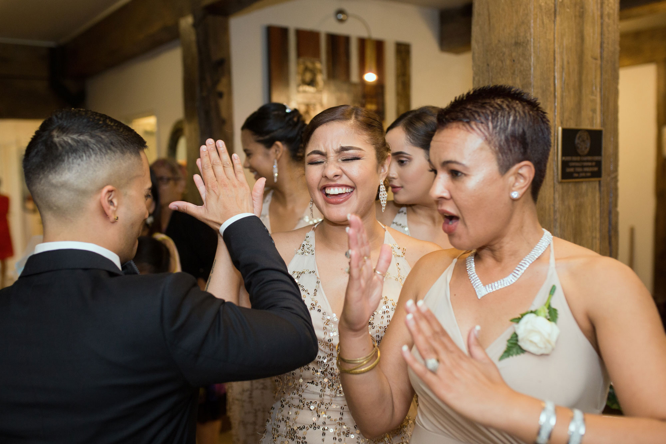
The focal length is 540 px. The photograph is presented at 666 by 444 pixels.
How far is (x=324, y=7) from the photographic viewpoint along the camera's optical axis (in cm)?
555

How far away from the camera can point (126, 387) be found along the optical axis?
1118 mm

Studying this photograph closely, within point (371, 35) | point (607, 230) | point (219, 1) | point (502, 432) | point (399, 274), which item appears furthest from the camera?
point (371, 35)

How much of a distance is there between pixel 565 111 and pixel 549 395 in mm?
1402

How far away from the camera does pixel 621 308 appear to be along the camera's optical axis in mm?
1178

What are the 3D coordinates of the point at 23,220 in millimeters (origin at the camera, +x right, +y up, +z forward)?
(-5452, 35, 9461)

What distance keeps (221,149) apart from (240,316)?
58 cm

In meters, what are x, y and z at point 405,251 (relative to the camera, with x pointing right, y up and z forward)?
(0.29, -0.11, 2.11)

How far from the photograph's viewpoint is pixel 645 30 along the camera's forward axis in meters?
6.32

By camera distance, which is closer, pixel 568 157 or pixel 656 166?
pixel 568 157

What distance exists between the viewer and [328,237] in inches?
81.6

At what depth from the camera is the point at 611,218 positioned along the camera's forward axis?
8.30ft

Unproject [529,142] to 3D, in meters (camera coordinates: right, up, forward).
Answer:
(0.48, 0.19, 1.31)

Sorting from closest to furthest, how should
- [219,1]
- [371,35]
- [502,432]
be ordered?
1. [502,432]
2. [219,1]
3. [371,35]

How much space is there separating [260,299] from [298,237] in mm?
867

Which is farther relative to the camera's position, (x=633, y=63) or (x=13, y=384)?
(x=633, y=63)

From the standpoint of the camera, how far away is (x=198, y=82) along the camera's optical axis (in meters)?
4.76

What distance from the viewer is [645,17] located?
579 cm

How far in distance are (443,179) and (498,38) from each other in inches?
46.7

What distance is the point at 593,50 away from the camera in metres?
2.36

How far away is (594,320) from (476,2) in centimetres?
163

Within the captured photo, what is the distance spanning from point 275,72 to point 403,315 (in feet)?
13.3

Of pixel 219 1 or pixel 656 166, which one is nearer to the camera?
pixel 219 1
